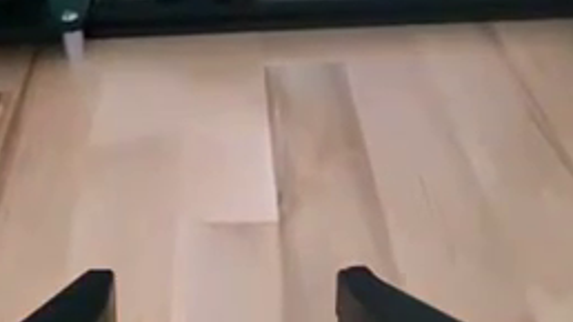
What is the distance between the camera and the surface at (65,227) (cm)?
31.6 cm
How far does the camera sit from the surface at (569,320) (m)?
0.290 m
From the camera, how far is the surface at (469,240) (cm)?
32.1 cm
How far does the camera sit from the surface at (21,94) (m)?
0.394 m
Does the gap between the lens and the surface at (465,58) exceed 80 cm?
nope
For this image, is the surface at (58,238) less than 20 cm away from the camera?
nope
